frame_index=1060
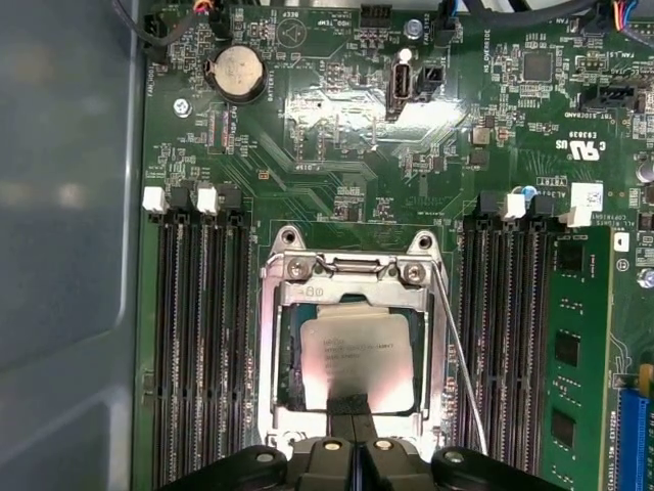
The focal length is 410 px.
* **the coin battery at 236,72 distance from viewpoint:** 16.2 cm
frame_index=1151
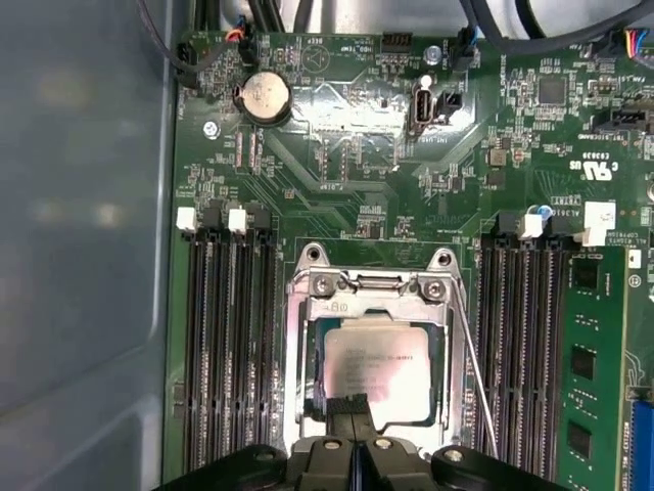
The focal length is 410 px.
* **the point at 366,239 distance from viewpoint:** 17.4 cm
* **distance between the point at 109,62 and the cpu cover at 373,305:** 12.8 cm
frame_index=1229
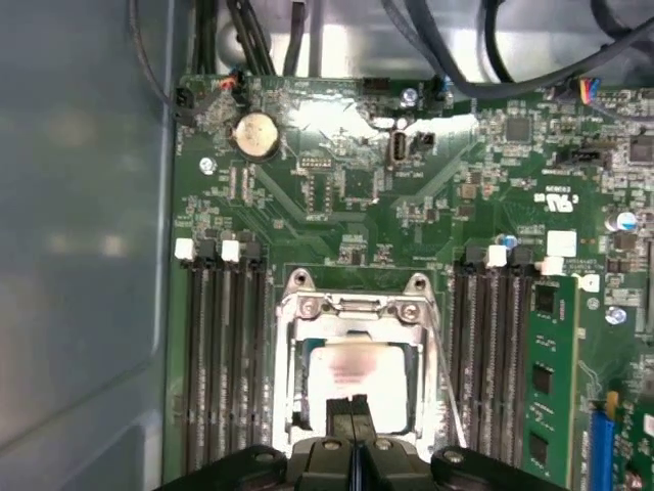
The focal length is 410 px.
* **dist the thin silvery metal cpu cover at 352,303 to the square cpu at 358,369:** 3.0 cm
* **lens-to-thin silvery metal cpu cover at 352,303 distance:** 18.5 cm
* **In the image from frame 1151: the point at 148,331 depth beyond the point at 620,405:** 2.5 cm
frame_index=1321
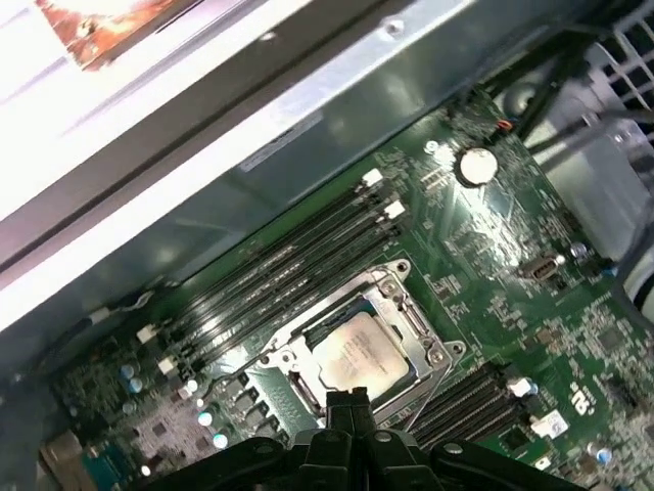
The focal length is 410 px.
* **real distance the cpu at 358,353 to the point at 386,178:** 9.8 cm
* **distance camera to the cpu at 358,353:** 22.1 cm
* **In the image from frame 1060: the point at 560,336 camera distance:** 15.2 cm
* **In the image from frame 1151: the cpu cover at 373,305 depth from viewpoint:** 16.7 cm
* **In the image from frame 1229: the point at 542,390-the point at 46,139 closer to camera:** The point at 46,139
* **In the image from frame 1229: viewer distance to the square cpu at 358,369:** 18.2 cm
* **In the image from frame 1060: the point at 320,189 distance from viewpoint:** 16.7 cm
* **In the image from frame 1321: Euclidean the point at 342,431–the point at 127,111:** 24.0 cm
